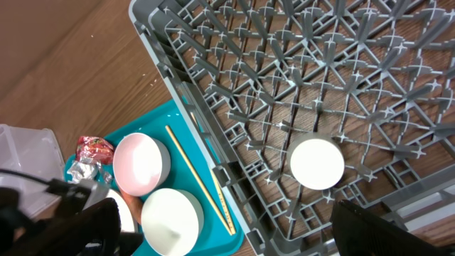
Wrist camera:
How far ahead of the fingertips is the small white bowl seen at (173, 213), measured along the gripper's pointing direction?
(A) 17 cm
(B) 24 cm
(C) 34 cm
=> (B)
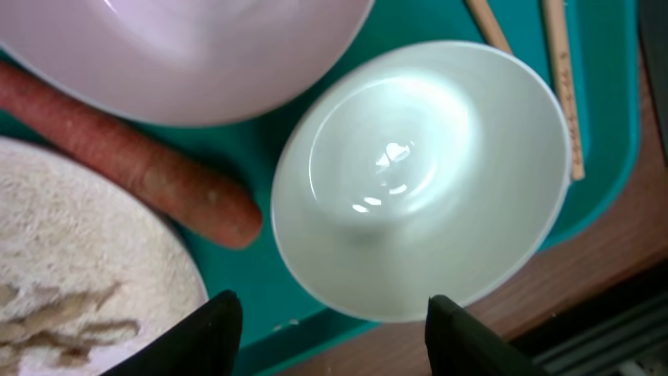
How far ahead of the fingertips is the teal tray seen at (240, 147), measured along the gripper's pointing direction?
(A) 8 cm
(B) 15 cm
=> (A)
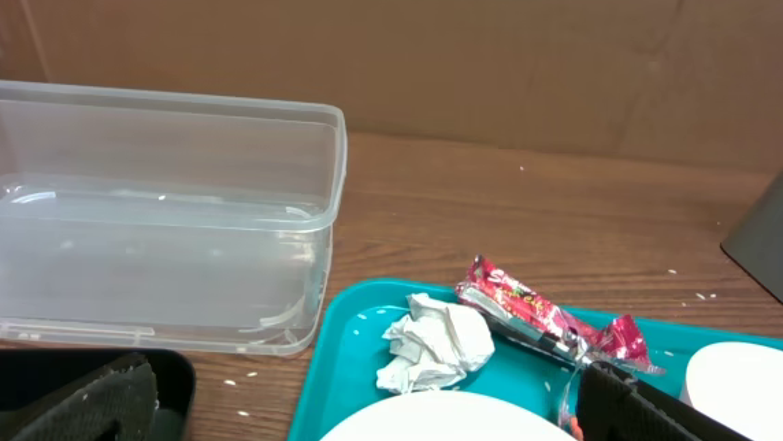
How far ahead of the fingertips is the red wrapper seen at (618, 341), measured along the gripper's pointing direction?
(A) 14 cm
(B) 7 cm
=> (A)
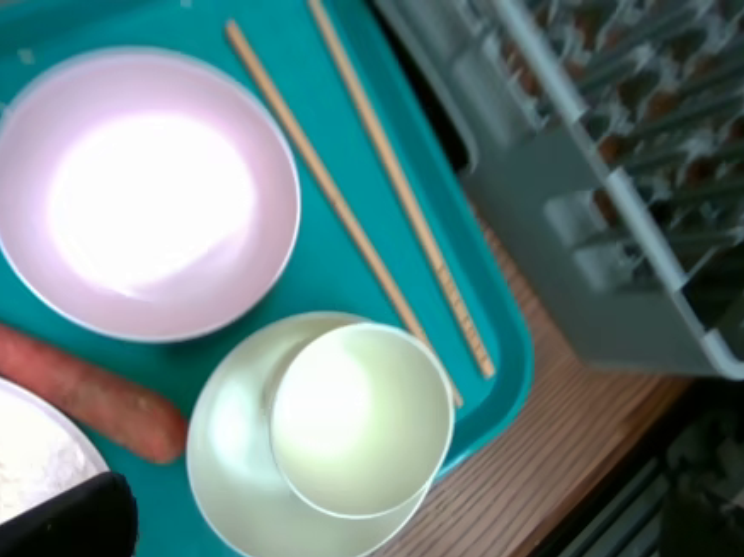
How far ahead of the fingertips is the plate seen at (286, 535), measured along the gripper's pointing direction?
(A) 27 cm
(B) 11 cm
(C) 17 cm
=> (B)
